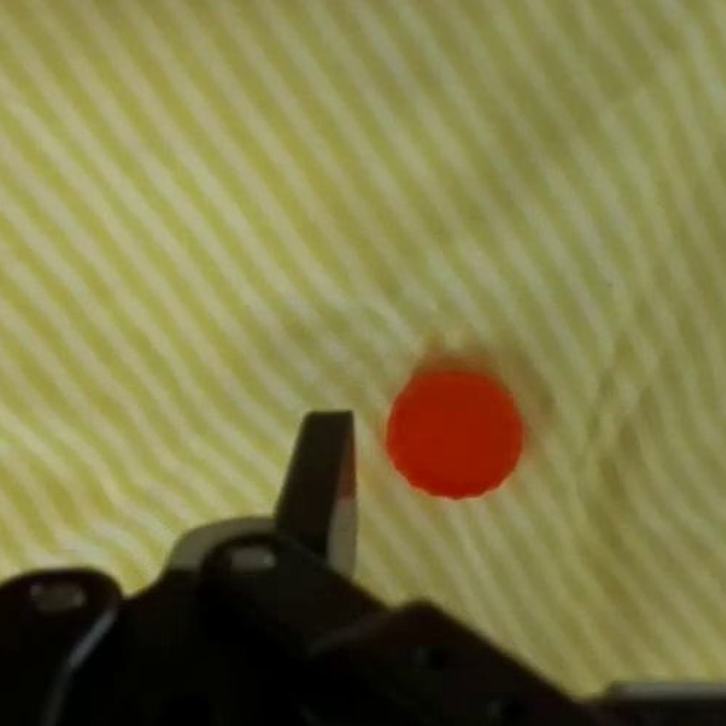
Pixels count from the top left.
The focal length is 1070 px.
**I need the width of the orange chip. (Unit: centimeters) Answer in JSON.**
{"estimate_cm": 3.4}

**Depth estimate for the orange chip, please. (Unit: centimeters) Answer in JSON.**
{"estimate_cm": 25.2}

